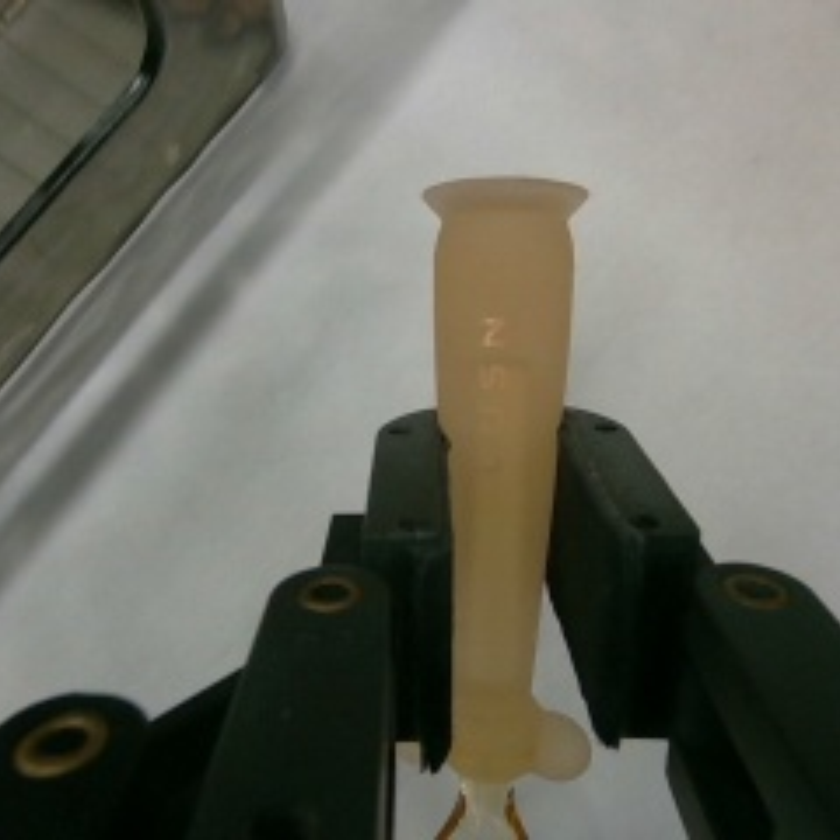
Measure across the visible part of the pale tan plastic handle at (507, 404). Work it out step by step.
Actual size ≈ 6.9 cm
Edges: (507, 180), (507, 782)
Size in the image = 782 - 180 = 602 px
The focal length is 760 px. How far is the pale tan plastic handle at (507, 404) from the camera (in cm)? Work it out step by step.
Depth = focal length · actual size / size in the image = 760 · 6.9 / 602 = 8.7 cm
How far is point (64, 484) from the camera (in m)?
0.14
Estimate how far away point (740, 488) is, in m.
0.15
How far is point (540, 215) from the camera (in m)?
0.08
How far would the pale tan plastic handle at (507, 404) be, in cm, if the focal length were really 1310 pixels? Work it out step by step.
Depth = focal length · actual size / size in the image = 1310 · 6.9 / 602 = 15.0 cm
